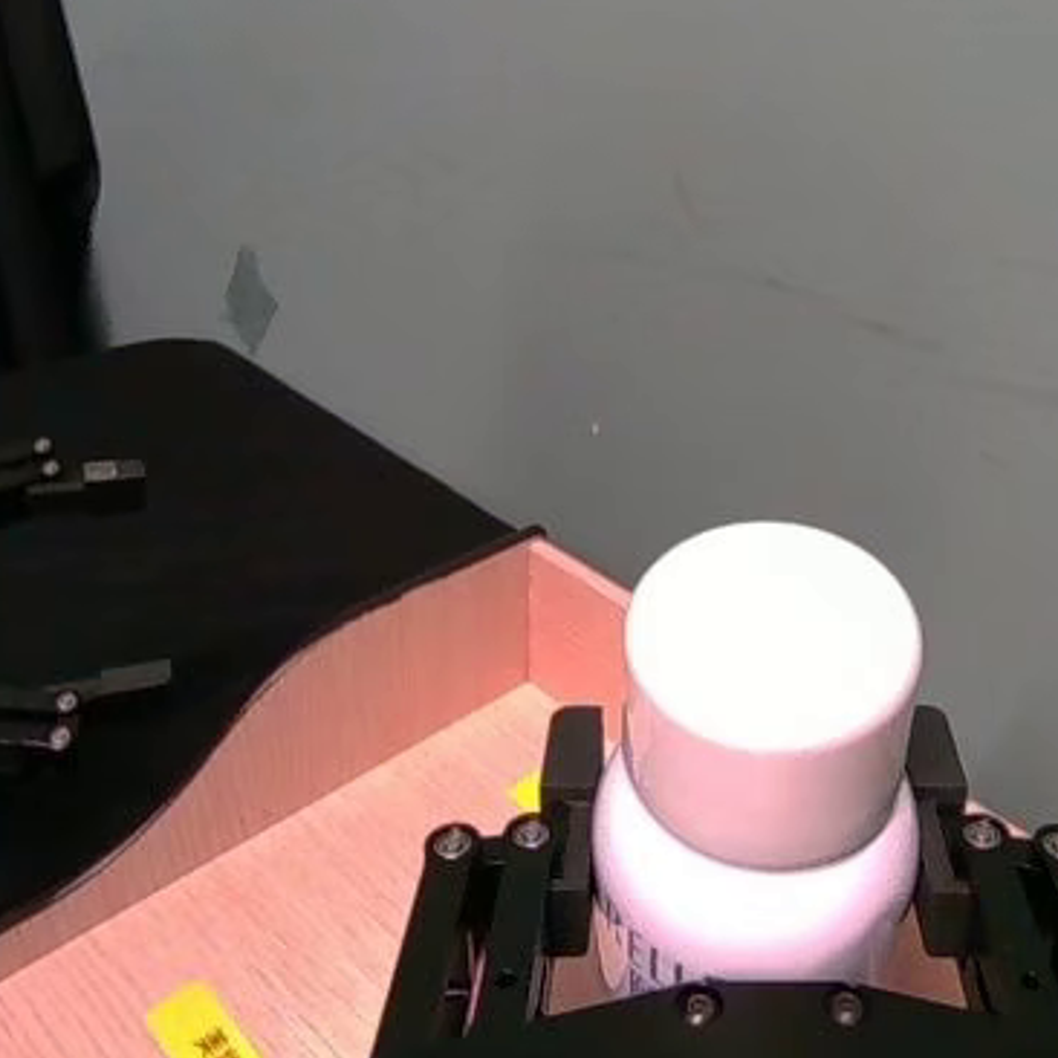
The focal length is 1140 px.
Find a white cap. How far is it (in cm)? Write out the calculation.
Location: (770, 637)
Edges: (773, 524), (773, 868)
Apparent size = 868 - 524 = 344 px
True size ~ 3.9 cm
Depth = focal length * true size / apparent size = 1140 * 3.9 / 344 = 12.9 cm
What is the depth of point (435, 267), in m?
0.611
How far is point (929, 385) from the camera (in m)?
0.419
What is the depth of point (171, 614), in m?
0.526
